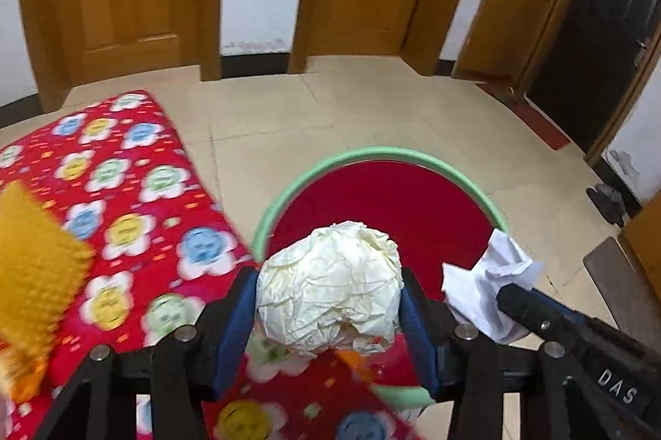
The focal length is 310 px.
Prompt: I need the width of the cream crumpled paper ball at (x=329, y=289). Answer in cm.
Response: Just about 5.2 centimetres.

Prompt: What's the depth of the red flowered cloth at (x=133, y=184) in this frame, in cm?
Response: The red flowered cloth at (x=133, y=184) sits about 20.7 centimetres away.

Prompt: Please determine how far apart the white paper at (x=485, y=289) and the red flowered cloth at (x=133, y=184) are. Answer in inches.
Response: Straight line: 10.3 inches.

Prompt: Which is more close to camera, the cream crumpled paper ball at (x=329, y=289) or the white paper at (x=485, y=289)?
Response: It's the cream crumpled paper ball.

